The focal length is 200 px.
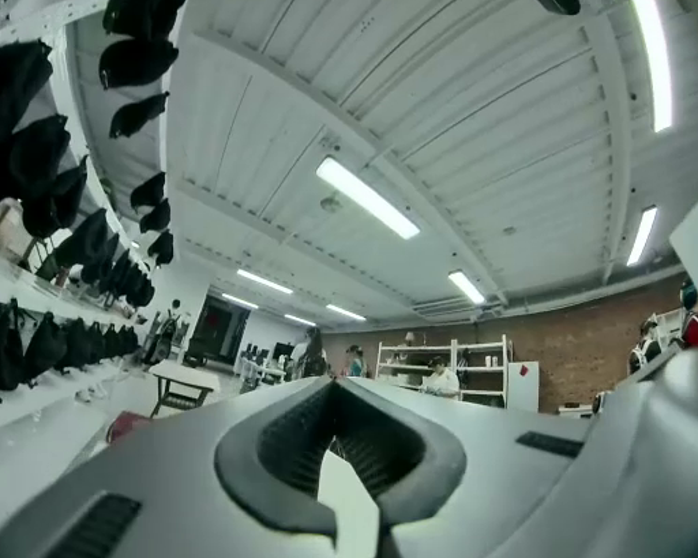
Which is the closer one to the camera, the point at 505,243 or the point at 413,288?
the point at 505,243

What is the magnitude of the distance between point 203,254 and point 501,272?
5.74 metres

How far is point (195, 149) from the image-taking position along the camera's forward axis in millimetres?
1720

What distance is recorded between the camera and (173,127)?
4.678ft

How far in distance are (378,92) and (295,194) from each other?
1452mm

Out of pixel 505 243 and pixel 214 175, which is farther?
pixel 505 243

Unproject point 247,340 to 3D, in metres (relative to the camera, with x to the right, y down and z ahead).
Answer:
(-2.429, 1.499, 4.489)

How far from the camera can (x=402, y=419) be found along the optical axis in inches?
2.67

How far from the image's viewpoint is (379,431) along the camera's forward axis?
0.07 metres

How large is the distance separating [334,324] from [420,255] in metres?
3.54

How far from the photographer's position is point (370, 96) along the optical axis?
124.9cm

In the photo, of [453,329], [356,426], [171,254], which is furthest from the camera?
[453,329]

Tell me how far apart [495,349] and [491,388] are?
711 mm

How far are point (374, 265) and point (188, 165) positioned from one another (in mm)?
3165

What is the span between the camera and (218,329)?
165.84 inches

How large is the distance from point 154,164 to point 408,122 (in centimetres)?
178.4

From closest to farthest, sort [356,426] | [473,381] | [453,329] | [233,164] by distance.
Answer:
[356,426] → [233,164] → [473,381] → [453,329]

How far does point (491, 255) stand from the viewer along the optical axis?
2.75 metres

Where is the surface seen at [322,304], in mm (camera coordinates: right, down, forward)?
(-694, 685, 5323)

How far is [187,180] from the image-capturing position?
83.76 inches

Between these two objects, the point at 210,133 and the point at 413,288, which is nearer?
the point at 210,133

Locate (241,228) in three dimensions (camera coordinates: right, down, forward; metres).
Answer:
(-1.753, -0.837, 3.059)

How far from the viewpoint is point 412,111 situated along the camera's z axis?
1.31 m
